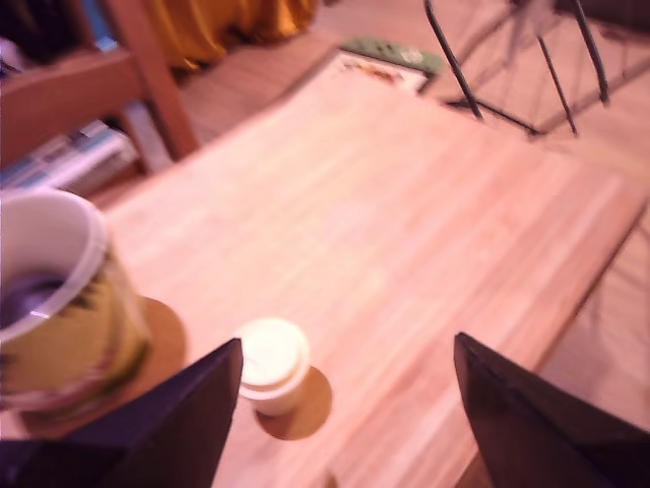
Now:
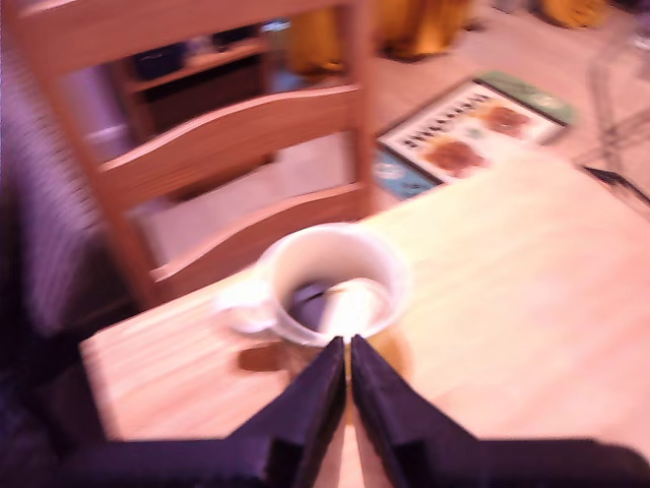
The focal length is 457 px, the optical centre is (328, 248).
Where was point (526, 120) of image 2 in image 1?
[396, 77]
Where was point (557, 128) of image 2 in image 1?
[425, 78]
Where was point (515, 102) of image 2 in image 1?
[382, 62]
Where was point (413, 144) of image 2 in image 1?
hidden
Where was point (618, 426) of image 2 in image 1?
[448, 339]
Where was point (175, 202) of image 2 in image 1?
hidden
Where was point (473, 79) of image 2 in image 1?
[337, 49]
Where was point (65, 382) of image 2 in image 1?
out of view
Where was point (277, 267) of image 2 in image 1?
out of view
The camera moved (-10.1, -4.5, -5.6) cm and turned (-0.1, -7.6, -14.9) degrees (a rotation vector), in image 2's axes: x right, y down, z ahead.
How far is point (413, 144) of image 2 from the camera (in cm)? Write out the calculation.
Same point in image 1: hidden, so can't triangulate
Depth ~ 158.6 cm
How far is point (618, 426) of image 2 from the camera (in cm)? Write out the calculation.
Same point in image 1: (448, 339)
Lens distortion: small
With the camera's turn undone = (448, 339) rotated by (0.1, 7.6, 14.9) degrees = (486, 379)
Parallax in x = 486 - 618 = -132 px
Pixels from centre = 486 - 328 = 158 px
Depth = (focal length * move right - pixels from centre * move ahead) / parallax = (457 * (-10.1) - 158 * (-5.6)) / (-132) = (-4615.7 - (-884.8)) / (-132) = -3730.9 / (-132) = 28.3 cm
